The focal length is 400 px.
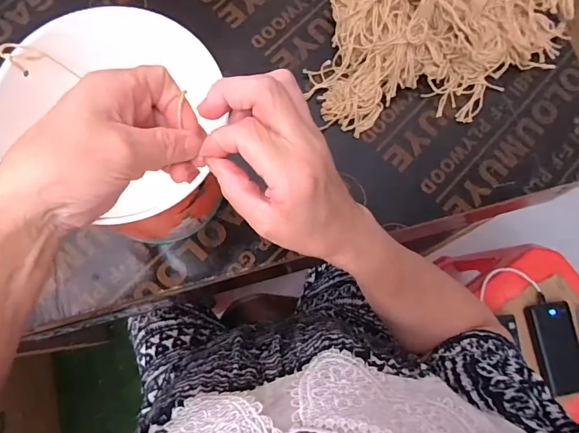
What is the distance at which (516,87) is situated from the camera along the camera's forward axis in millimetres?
470

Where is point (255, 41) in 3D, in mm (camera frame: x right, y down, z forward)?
(-38, -195, 476)

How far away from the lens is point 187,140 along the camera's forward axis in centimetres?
26.3

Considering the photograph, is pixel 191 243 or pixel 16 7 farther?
pixel 16 7

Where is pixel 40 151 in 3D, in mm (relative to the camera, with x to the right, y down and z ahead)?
(-131, -33, 215)

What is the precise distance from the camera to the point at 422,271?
0.35 meters

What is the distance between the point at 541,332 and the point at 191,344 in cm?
61.0

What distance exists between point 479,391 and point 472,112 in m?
0.30

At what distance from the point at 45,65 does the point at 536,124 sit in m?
0.48

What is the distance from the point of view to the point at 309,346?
0.35m

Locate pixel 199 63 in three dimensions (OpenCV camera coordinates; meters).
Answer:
(-0.066, -0.111, 0.308)

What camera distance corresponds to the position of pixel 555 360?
69.0cm

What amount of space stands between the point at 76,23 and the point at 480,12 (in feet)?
1.36

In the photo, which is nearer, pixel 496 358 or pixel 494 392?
pixel 494 392

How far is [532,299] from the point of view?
2.391ft

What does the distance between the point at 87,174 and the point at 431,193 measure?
331 millimetres

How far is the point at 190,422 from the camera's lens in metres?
0.27

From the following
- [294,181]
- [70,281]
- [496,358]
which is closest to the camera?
[294,181]

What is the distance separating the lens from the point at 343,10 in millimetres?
463

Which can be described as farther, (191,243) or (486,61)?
(486,61)

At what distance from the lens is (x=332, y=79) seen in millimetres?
455

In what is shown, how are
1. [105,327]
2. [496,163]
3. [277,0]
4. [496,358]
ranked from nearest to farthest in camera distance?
[496,358] → [496,163] → [277,0] → [105,327]

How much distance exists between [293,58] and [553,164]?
12.02 inches
